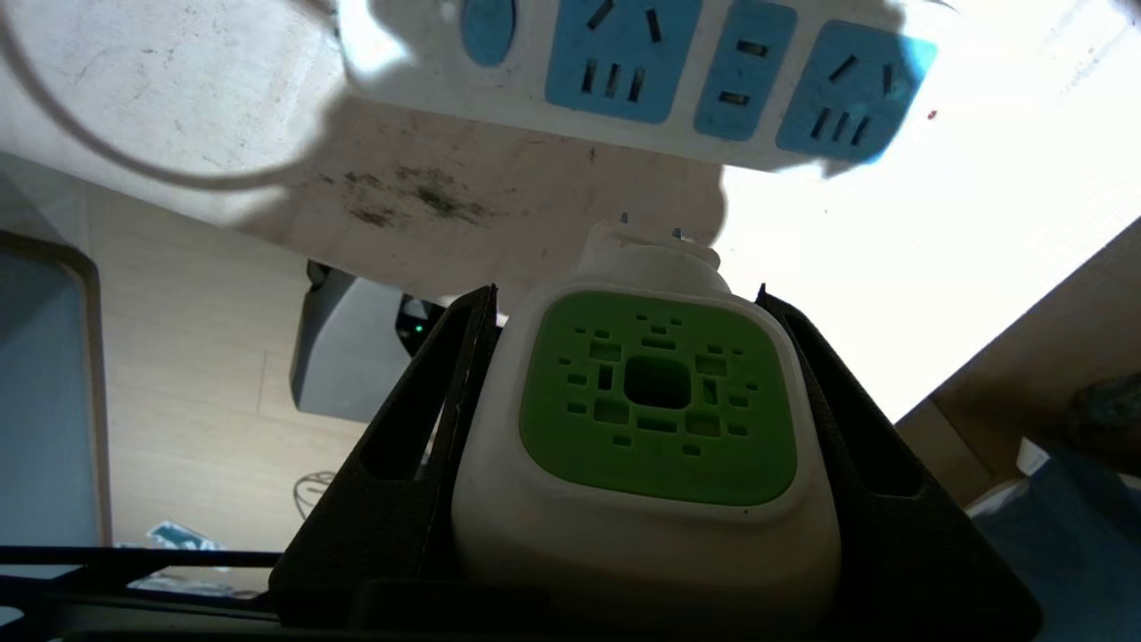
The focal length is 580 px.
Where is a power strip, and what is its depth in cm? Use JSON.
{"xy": [751, 83], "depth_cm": 15.6}
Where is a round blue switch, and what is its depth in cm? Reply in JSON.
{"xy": [485, 43], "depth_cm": 14.6}
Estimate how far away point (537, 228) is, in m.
0.208
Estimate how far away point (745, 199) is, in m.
0.206
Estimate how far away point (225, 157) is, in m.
0.187
